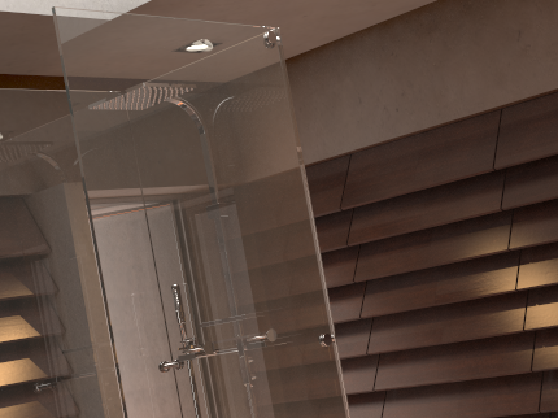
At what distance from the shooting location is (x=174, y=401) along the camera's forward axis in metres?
3.43

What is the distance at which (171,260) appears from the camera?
3533mm

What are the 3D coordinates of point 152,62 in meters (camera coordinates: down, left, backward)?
(-0.45, 0.38, -3.64)

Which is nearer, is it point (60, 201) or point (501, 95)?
point (60, 201)

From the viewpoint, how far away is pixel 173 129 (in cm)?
364

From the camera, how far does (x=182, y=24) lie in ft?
12.3

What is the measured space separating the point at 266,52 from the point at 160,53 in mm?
463

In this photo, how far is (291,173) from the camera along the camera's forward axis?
3.96 meters

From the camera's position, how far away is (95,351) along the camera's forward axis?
4347mm

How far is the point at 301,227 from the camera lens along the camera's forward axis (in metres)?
3.94

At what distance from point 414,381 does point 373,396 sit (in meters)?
0.37

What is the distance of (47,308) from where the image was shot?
425 cm

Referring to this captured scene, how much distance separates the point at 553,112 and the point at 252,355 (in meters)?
2.16

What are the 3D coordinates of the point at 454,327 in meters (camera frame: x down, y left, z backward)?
(0.57, -0.85, -5.50)

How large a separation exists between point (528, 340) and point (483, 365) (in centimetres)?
27

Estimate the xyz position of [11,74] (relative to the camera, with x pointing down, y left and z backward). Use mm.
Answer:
(-625, 1243, -5647)

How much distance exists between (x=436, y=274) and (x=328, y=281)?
0.67m

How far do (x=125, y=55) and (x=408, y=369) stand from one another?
274 centimetres

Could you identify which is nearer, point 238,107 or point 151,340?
point 151,340

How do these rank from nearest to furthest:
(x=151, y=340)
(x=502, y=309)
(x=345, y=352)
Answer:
(x=151, y=340) → (x=502, y=309) → (x=345, y=352)

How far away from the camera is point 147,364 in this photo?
339 cm

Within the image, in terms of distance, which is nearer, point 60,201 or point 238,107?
point 238,107

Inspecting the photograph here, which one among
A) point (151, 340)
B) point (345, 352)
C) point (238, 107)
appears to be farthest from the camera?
point (345, 352)
